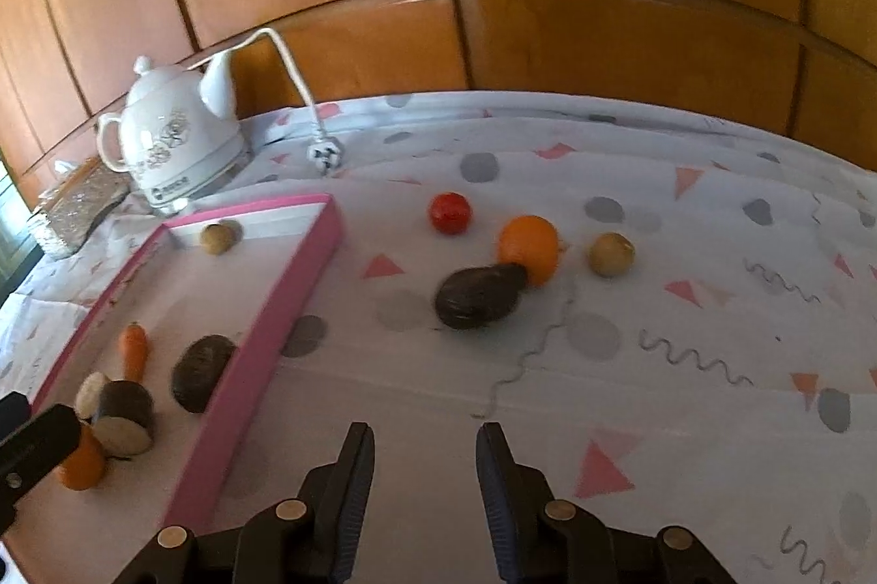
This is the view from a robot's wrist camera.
What's the tomato seen at (x=449, y=211)'s width in cm?
Answer:
2.8 cm
What's the length of the vector from the tomato seen at (x=449, y=211) to the white kettle seen at (x=180, y=137) in cm?
Answer:
32.3 cm
From the camera, how far is the orange fruit seen at (x=529, y=240) in cm?
Answer:
19.9 cm
